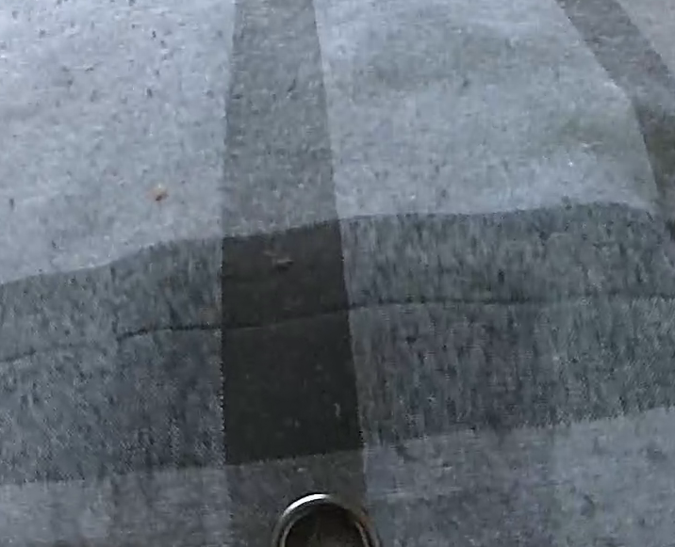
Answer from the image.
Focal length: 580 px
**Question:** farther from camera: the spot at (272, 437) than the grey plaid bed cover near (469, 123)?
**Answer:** no

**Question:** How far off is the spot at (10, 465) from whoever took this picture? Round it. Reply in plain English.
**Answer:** The distance between the lens and the spot at (10, 465) is 11 centimetres.

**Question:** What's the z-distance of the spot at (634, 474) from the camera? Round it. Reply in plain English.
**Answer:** The distance between the lens and the spot at (634, 474) is 10 centimetres.

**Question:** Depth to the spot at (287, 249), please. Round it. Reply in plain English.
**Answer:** In this image, the depth of the spot at (287, 249) is roughly 13 centimetres.

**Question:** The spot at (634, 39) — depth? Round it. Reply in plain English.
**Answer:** The estimated depth of the spot at (634, 39) from the camera is 18 centimetres.

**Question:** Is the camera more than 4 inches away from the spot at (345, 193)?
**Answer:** yes

